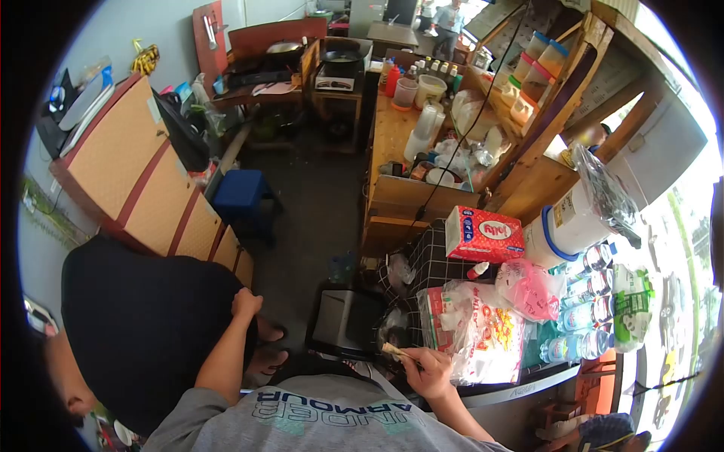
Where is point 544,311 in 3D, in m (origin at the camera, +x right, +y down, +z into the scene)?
(0.393, 0.179, 0.406)

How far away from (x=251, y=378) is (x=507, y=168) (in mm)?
1647

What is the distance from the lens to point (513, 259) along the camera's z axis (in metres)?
0.493

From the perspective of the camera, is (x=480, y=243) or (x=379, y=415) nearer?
(x=379, y=415)

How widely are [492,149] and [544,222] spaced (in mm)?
374

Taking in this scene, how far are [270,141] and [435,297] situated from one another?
202.5cm

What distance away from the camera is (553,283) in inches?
16.14

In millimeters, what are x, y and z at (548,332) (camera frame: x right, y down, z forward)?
(473, 270, 456)

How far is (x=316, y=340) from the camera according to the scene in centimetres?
85.3

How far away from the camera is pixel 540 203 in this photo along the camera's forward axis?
67.9cm

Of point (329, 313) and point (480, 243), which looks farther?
point (329, 313)

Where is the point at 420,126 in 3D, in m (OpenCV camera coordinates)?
(0.190, -0.443, 0.878)

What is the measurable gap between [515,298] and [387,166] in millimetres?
704

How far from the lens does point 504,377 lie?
0.379 meters

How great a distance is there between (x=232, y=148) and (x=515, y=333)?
2185 mm

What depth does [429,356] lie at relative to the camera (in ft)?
1.094

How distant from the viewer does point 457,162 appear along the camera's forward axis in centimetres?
79.8

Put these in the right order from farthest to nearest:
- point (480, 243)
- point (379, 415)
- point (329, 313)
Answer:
point (329, 313) → point (480, 243) → point (379, 415)

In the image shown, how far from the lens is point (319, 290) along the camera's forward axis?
1.003 m

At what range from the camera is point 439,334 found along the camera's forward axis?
0.443m

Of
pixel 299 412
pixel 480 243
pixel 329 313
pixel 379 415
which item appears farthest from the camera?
pixel 329 313

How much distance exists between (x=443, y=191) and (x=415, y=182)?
0.087m

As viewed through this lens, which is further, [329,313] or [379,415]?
[329,313]
